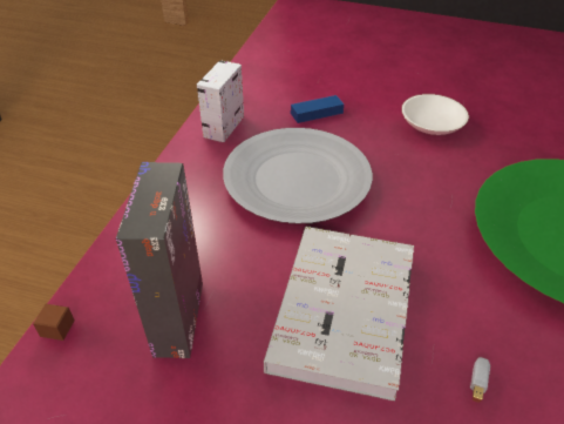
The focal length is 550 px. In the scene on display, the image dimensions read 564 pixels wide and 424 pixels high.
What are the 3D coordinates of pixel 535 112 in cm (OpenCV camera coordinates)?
(39.7, -15.6, 84.6)

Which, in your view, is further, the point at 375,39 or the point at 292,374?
the point at 375,39

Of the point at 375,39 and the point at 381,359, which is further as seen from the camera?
the point at 375,39

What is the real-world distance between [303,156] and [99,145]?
1.53 meters

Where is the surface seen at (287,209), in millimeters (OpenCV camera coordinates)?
(7, -3, 669)

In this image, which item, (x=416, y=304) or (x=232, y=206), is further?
(x=232, y=206)

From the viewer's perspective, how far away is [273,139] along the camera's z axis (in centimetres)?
76.7

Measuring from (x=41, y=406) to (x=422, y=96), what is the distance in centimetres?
65.4

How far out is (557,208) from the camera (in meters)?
0.68

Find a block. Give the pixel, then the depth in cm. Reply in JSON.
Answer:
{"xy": [54, 322], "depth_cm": 53.0}

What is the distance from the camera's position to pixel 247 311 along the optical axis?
568 millimetres

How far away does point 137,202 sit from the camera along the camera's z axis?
443mm

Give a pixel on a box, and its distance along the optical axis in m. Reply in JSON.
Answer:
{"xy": [221, 100], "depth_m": 0.738}

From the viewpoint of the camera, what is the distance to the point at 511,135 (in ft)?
2.62

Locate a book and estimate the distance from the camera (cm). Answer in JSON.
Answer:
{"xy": [344, 314], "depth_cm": 54.0}

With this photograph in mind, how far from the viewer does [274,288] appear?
591 mm

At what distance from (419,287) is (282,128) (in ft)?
1.10

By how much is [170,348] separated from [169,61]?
7.341 feet

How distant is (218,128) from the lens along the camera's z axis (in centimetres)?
76.8

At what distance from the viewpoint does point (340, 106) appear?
0.83 meters
